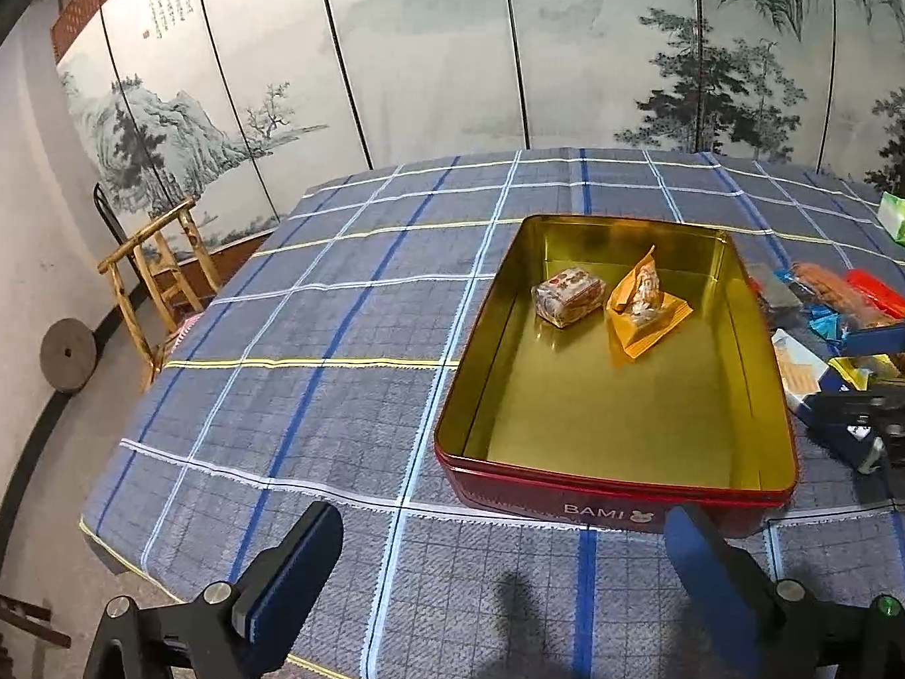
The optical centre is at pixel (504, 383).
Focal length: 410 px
Q1. Write the position of the small snack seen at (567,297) relative to the camera as x, y, z, in inches, using the axes x right, y down, z forward.
A1. 1.8, -2.6, 11.1

Q2. Determine the 3D coordinates of the yellow snack packet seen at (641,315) in the camera frame, defined as x right, y down, z forward, and express them in inches.
A2. 3.7, -2.0, 10.4

